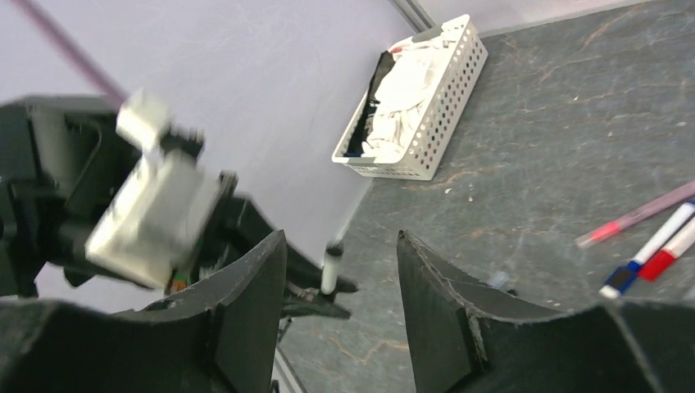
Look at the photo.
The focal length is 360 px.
Roughly how far is the point at [280, 198] from the point at [379, 229] in the actual scene? Measure in millimeters. Format: JSON
Answer: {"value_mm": 207}
How do the point at [397, 347] and the point at [555, 28] compare, which is closer to the camera? Format: JSON
Answer: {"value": "point at [397, 347]"}
Seen from the camera, which is farther off, the point at [365, 342] or the point at [280, 198]? Format: JSON
Answer: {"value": "point at [280, 198]"}
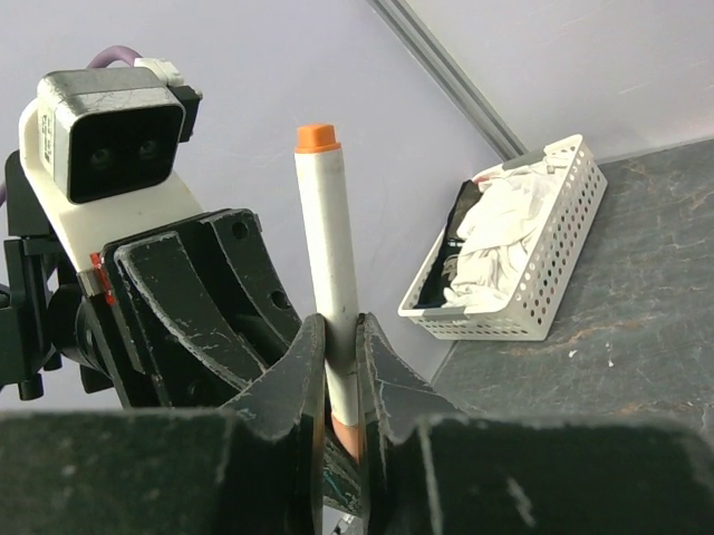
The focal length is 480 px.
Roughly how far is the point at [713, 138] from the point at [406, 39] in the actual scene? Measure in millimeters. Format: JSON
Answer: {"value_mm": 435}
How do the point at [713, 138] and the point at [406, 39] compare, which is closer to the camera? Format: JSON
Answer: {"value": "point at [713, 138]"}
Seen from the camera, which is farther off, the point at [65, 430] or the point at [373, 208]? Format: JSON
Answer: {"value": "point at [373, 208]"}
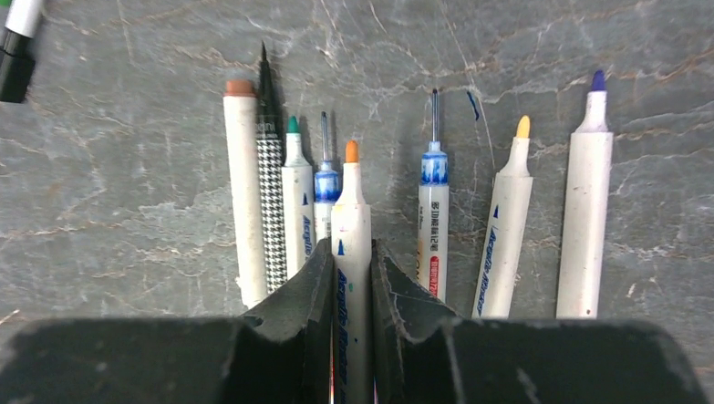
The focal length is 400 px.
Roughly how far is the point at [12, 250] from the point at [71, 253] in the actual scene? Measure in millimeters. Format: JSON
Answer: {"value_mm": 40}
How do the point at [35, 188] and the point at [284, 236] compare, which is closer to the camera? Format: JSON
Answer: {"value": "point at [284, 236]"}
Seen from the camera, which is farther off, the point at [71, 253] or the point at [379, 90]? Format: JSON
Answer: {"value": "point at [71, 253]"}
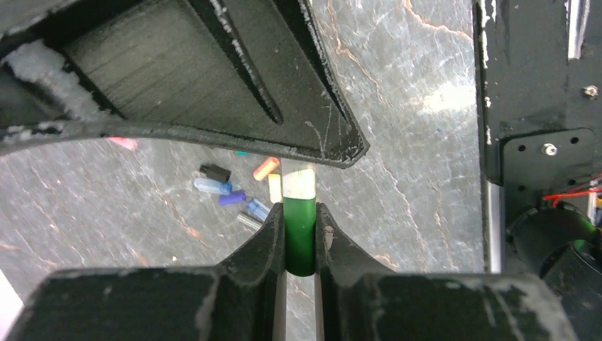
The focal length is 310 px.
Roughly how far is the point at [365, 175] from the point at [322, 172] in the actual scene? Measure in millimeters. Format: JSON
Answer: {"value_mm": 45}
How do the point at [505, 70] and the point at [292, 60] compare, which is closer to the camera? Format: JSON
Answer: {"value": "point at [292, 60]"}
Seen from the camera, which is farther off, the point at [322, 172] or the point at [261, 118]? Format: JSON
Answer: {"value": "point at [322, 172]"}
